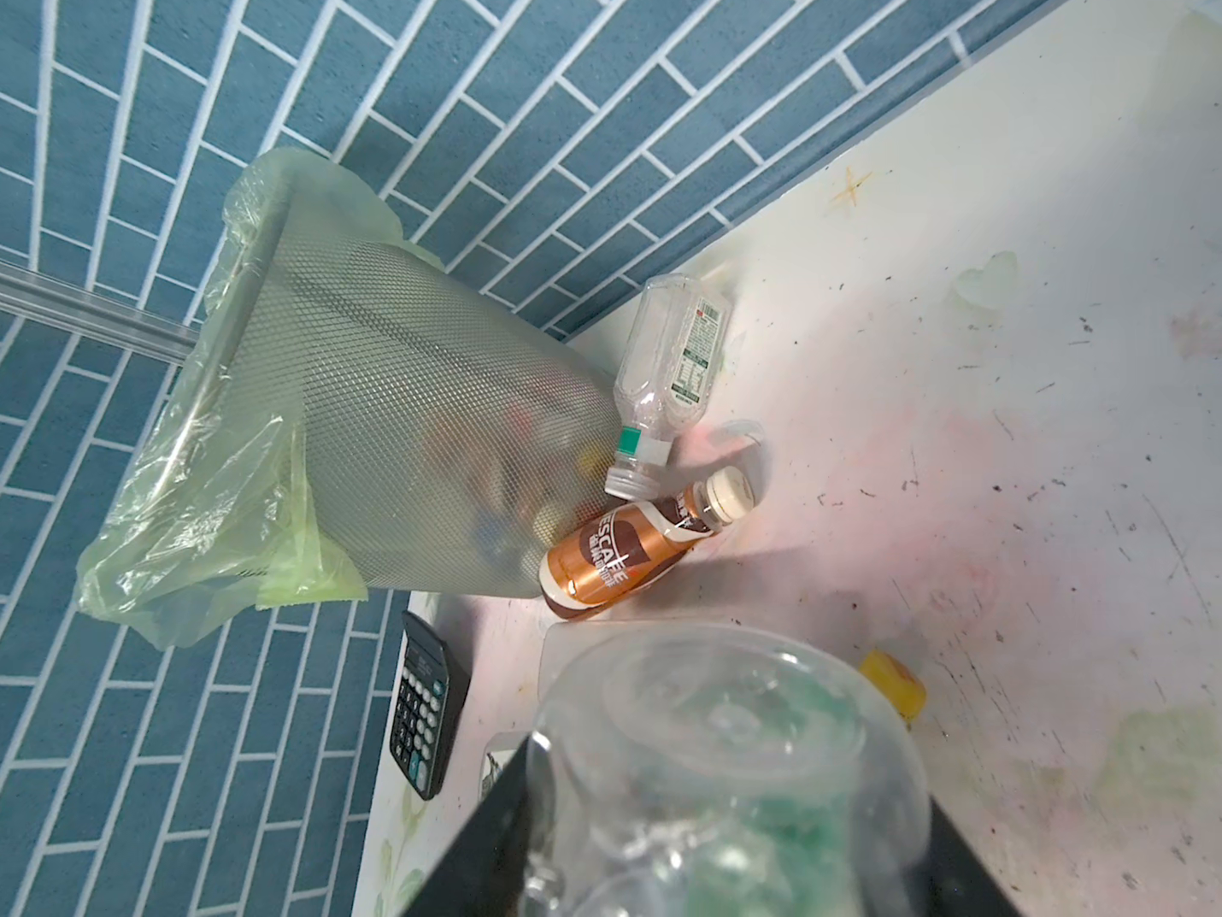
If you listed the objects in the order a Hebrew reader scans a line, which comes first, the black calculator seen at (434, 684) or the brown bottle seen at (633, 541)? the brown bottle
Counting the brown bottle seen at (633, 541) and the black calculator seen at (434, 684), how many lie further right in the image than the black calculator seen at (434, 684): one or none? one
